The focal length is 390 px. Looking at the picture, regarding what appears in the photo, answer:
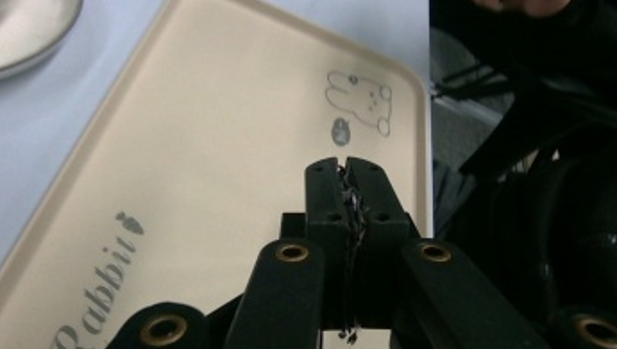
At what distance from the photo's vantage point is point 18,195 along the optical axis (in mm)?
227

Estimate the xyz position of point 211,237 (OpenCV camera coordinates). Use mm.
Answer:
(-65, 42, 260)

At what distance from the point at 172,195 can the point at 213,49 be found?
0.484 feet

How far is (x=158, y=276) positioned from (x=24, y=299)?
68 millimetres

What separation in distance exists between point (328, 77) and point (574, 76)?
0.912ft

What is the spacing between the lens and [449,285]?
64 millimetres

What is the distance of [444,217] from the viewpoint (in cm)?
42.9

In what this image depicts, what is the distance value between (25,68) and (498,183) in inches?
17.60

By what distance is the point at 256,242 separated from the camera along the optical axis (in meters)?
0.271

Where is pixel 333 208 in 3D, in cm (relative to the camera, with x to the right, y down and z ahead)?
(0.6, 0.8, 8.8)

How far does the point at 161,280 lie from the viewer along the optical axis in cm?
23.4

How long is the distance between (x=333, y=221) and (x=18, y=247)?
0.663 feet

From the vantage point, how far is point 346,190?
0.101 meters

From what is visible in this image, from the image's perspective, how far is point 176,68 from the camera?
1.031ft

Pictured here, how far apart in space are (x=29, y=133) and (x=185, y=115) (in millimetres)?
102

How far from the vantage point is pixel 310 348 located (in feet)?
0.169

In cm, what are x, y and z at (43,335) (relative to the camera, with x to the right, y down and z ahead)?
(-13.8, 8.4, 19.7)

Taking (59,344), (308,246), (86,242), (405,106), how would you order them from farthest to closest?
1. (405,106)
2. (86,242)
3. (59,344)
4. (308,246)

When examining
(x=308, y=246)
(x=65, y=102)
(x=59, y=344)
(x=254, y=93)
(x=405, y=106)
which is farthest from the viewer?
(x=405, y=106)

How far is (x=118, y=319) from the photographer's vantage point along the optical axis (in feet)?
0.703

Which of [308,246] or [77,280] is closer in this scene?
[308,246]

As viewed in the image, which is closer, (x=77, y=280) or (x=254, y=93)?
(x=77, y=280)

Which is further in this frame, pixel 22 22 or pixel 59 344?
pixel 22 22
